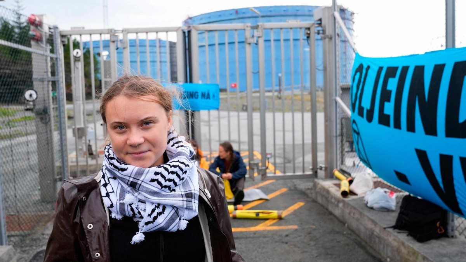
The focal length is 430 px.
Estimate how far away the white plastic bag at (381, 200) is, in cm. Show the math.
Opposite edges: (363, 199), (396, 199)
Physical size ≈ 36.4 cm
Size in pixels = 396 - 363 = 33 px
Distance from the camera = focal length × physical size / size in pixels = 430 × 36.4 / 33 = 474.3 cm
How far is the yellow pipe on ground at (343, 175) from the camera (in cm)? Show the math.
Opposite edges: (332, 172), (353, 180)
Physical size ≈ 33.2 cm
Size in pixels = √((353 - 332)² + (180 - 172)²) = 22 px
Distance from the camera = focal length × physical size / size in pixels = 430 × 33.2 / 22 = 648.9 cm
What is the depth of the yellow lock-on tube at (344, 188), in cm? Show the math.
Opposite edges: (345, 179), (344, 197)
Physical size ≈ 23.3 cm
Size in pixels = √((345 - 344)² + (197 - 179)²) = 18 px
Distance from the camera = focal length × physical size / size in pixels = 430 × 23.3 / 18 = 556.6 cm
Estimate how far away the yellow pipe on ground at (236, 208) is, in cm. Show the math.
Opposite edges: (228, 209), (243, 206)
Physical size ≈ 21.9 cm
Size in pixels = √((243 - 228)² + (209 - 206)²) = 15 px
Distance from the camera = focal length × physical size / size in pixels = 430 × 21.9 / 15 = 627.8 cm
